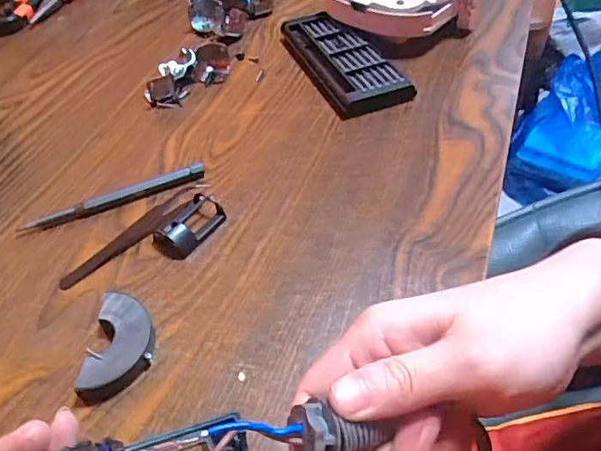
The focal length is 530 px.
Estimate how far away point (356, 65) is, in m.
0.488
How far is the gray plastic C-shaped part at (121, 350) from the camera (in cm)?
29.7
